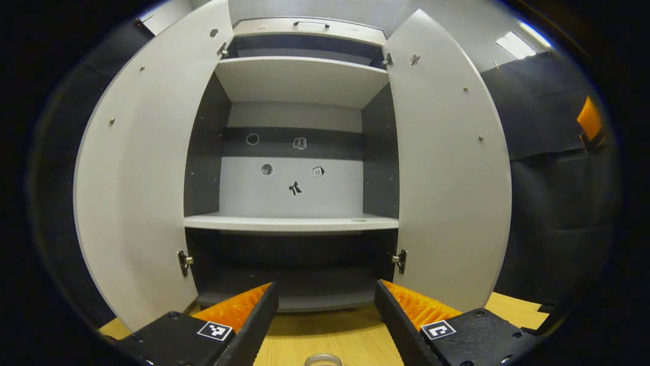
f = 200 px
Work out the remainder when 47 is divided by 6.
5

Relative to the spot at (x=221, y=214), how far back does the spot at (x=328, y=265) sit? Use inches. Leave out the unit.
3.8

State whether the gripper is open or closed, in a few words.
Open

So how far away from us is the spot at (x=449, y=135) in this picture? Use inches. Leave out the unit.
10.5

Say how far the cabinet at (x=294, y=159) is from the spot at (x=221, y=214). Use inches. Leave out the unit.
11.7

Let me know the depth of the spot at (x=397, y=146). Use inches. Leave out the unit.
17.4

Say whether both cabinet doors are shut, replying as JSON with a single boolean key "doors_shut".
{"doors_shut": false}

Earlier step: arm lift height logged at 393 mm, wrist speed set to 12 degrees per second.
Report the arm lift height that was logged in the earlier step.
393 mm

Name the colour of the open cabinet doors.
White

